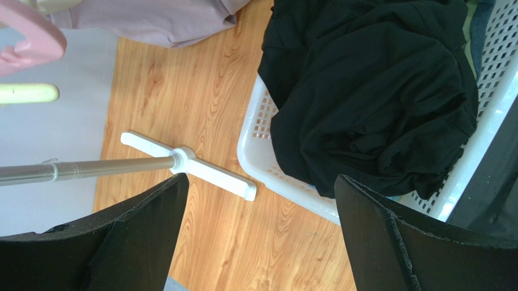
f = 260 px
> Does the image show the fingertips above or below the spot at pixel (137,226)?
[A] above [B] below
A
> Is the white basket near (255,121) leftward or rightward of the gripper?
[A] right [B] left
B
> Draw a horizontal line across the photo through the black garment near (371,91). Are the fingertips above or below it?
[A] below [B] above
A
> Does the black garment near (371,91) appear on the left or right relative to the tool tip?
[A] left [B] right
B
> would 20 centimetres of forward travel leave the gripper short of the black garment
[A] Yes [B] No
B
